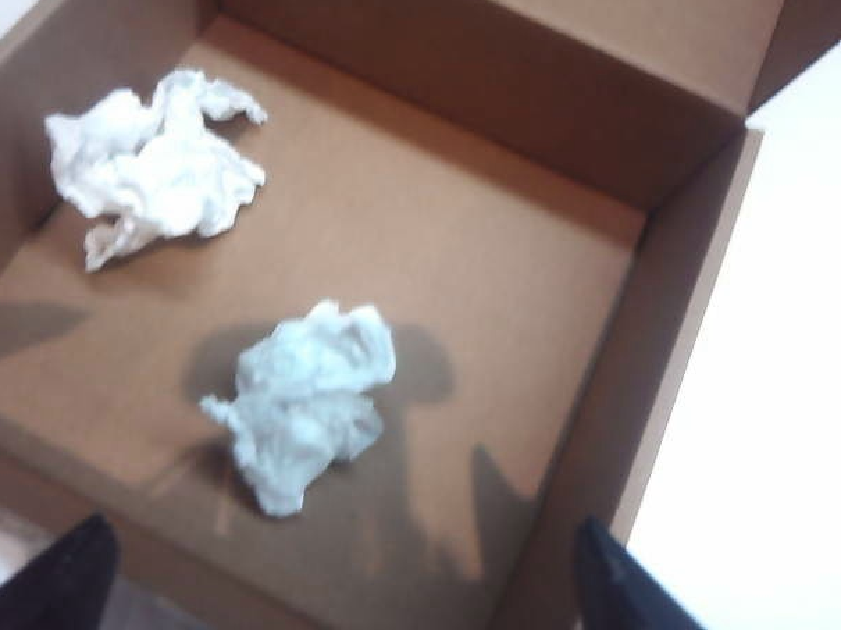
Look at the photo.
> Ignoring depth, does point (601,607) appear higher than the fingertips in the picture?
no
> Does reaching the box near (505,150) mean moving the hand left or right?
right
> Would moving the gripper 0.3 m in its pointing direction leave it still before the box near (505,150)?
no
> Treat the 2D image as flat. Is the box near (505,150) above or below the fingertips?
above
